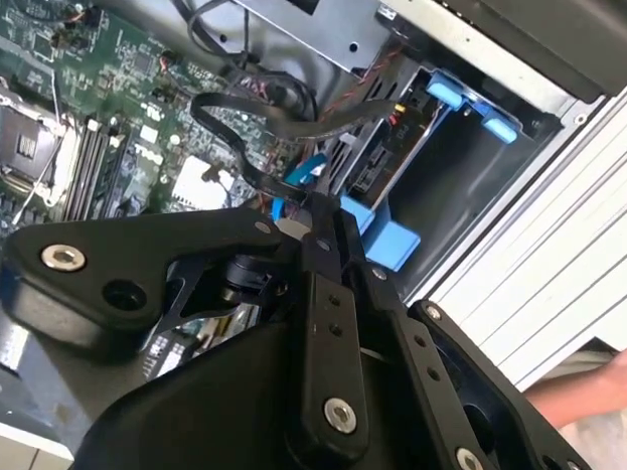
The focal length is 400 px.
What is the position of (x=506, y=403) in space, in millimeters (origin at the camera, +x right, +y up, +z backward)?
(45, -39, -91)

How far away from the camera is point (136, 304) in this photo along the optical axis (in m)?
0.07

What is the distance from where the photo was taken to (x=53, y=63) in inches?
12.81

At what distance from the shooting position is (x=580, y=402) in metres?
0.58

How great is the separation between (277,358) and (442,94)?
0.15 metres

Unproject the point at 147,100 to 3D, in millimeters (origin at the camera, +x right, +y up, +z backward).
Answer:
(-139, 113, -333)

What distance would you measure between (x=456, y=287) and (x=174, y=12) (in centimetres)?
36.3

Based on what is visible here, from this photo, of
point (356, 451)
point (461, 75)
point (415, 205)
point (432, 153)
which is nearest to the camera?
point (356, 451)

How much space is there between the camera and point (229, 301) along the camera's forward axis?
107 millimetres

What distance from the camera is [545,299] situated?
16.27 inches

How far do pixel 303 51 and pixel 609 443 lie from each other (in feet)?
2.45

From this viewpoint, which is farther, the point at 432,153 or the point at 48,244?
the point at 432,153

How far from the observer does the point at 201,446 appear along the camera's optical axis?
5.8cm

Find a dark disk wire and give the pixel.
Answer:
[241,147]

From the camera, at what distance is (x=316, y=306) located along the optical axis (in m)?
0.09

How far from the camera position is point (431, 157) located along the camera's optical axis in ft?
1.01

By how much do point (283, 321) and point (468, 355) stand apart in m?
0.05

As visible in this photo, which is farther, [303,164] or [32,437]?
[32,437]
